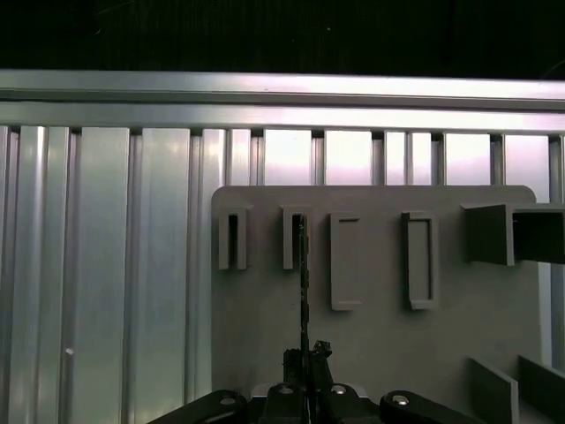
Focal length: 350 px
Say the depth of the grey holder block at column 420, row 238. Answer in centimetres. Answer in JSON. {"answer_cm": 21.0}
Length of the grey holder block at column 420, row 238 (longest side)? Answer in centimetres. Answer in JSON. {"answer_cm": 5.7}
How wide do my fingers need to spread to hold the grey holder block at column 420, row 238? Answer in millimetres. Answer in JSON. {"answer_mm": 19}
